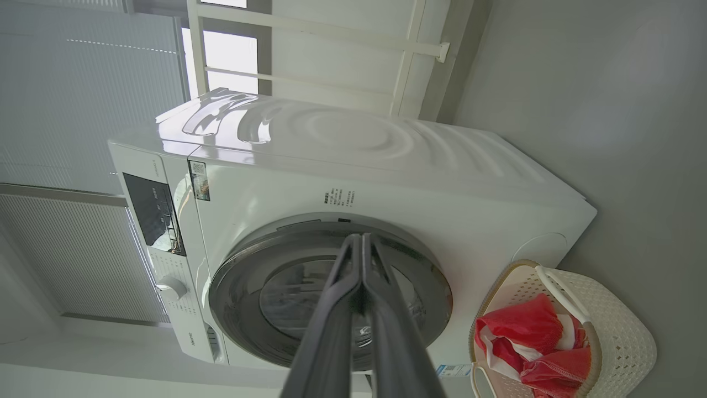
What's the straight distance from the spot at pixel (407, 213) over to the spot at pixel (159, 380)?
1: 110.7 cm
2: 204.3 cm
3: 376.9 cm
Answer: 2
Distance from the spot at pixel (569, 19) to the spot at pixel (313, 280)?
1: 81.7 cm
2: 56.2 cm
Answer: 1
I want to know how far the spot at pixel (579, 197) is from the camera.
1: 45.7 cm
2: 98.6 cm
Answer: 1
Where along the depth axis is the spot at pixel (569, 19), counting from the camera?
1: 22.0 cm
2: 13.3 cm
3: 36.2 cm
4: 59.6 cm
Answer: 4
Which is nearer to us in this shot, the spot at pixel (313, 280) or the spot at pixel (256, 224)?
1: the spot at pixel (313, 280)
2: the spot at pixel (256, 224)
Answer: 2
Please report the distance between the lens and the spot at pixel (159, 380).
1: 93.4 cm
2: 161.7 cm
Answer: 2
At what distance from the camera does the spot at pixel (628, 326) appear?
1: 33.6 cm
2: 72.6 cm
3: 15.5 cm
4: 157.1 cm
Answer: 1
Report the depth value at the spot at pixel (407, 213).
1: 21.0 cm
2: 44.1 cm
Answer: 2
